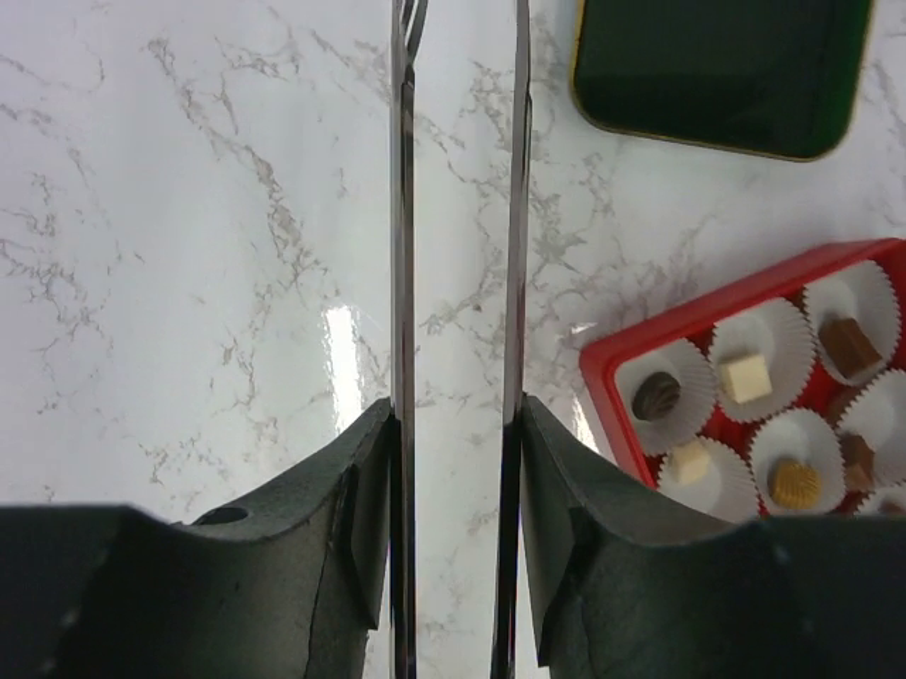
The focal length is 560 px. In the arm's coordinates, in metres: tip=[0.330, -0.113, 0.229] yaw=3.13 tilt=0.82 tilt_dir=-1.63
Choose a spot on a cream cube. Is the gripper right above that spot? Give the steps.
Cream cube: at (743, 375)
Spot straight below the gripper: (444, 348)
Gap right in the picture ≈ 0.195 m
Gap up in the picture ≈ -0.018 m
Picture right, in the arm's axes = (cos(yaw), sin(yaw)) = (cos(3.13), sin(3.13)) = (-1.000, 0.012)
Picture up, in the arm's axes = (-sin(yaw), cos(yaw)) = (-0.012, -1.000)
Move = gap right × picture right + gap up × picture up = 0.195 × (-1.000, 0.012) + (-0.018) × (-0.012, -1.000) = (-0.195, 0.020) m
Target = tip + move = (0.330, -0.113) + (-0.195, 0.020) = (0.135, -0.093) m
Distance to move = √((-0.195)² + 0.020²) = 0.196 m
Lined up (within 0.02 m)? 0.196 ≥ 0.02, so no
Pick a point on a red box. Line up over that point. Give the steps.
Red box: at (690, 321)
Spot straight below the gripper: (444, 348)
Gap right in the picture ≈ 0.146 m
Gap up in the picture ≈ 0.018 m
Picture right, in the arm's axes = (cos(yaw), sin(yaw)) = (cos(3.13), sin(3.13)) = (-1.000, 0.012)
Picture up, in the arm's axes = (-sin(yaw), cos(yaw)) = (-0.012, -1.000)
Move = gap right × picture right + gap up × picture up = 0.146 × (-1.000, 0.012) + 0.018 × (-0.012, -1.000) = (-0.146, -0.016) m
Target = tip + move = (0.330, -0.113) + (-0.146, -0.016) = (0.184, -0.129) m
Distance to move = √((-0.146)² + (-0.016)²) = 0.147 m
Lined up before the move (within 0.02 m)? 0.147 ≥ 0.02, so no
